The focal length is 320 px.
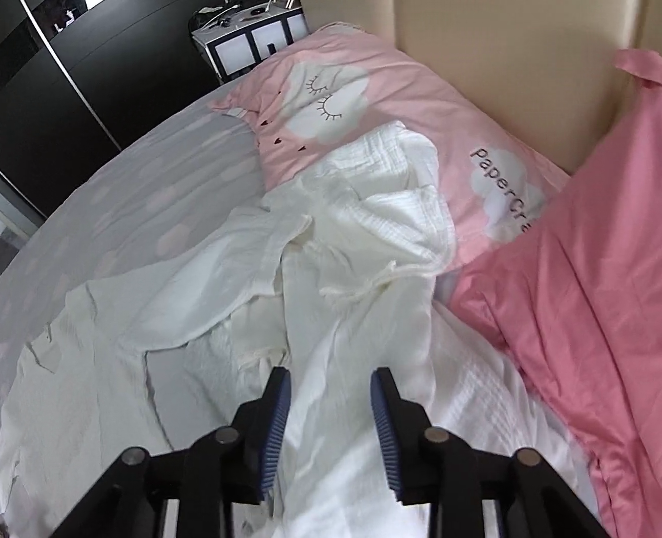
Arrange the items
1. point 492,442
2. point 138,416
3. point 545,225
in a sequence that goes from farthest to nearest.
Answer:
1. point 138,416
2. point 545,225
3. point 492,442

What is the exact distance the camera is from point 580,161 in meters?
0.328

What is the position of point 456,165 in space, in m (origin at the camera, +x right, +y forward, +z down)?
(0.172, 0.395, -0.145)

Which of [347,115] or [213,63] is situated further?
[213,63]

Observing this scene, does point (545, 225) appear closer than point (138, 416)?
Yes

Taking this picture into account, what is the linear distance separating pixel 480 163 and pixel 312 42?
1.600 ft

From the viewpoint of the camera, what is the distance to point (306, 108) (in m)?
0.518

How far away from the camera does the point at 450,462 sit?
0.060 meters

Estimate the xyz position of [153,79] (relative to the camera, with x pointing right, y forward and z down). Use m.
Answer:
(-0.955, 1.291, -1.057)

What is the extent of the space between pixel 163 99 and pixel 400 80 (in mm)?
1538

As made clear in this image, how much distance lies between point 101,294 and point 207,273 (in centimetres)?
26.9

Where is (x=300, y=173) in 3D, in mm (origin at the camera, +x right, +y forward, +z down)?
(-46, 457, -143)

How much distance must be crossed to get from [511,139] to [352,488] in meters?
0.497

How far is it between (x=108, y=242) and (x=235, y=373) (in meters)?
0.471

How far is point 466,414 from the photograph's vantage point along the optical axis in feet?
0.691

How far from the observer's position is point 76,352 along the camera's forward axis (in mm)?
415

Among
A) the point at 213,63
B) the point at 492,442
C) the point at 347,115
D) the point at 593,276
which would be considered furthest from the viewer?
the point at 213,63

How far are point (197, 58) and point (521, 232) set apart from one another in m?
1.774

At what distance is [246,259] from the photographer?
351mm

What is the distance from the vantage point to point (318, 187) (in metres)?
0.417

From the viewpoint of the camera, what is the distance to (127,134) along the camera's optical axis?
1434mm

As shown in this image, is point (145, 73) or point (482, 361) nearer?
point (482, 361)

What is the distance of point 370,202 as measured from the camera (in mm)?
365
